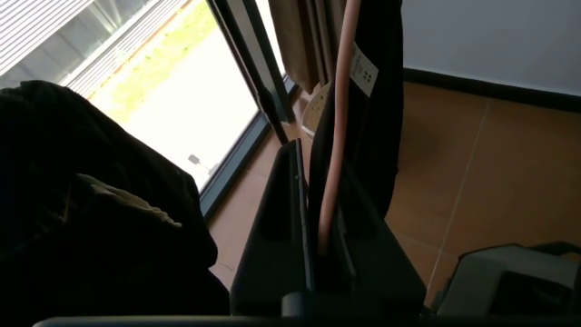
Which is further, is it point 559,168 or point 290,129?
point 290,129

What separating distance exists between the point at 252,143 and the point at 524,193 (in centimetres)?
124.4

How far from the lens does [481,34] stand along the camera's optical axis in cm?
119.9

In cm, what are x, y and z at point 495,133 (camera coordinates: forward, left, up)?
(131.3, -92.8, 14.0)

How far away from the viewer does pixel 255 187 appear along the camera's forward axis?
1520mm

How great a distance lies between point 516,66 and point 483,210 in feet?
2.066

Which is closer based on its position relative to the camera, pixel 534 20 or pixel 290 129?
pixel 534 20

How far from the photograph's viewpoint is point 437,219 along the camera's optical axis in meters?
1.184

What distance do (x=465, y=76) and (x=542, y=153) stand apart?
46.1 centimetres

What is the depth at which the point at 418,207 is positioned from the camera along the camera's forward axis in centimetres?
122.9

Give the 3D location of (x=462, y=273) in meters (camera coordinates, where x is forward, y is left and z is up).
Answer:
(0.849, -0.505, -0.317)

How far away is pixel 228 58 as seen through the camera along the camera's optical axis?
150.7 centimetres

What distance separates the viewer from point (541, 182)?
1.151 meters

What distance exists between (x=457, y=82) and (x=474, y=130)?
0.253 metres

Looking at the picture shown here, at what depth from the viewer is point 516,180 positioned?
3.874ft

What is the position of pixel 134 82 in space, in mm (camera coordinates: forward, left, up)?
(1202, 626, 336)

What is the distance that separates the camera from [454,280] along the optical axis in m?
0.846

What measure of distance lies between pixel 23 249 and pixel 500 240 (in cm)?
132.7

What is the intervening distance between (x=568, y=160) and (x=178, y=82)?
1.670 meters

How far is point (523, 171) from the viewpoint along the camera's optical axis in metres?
1.193
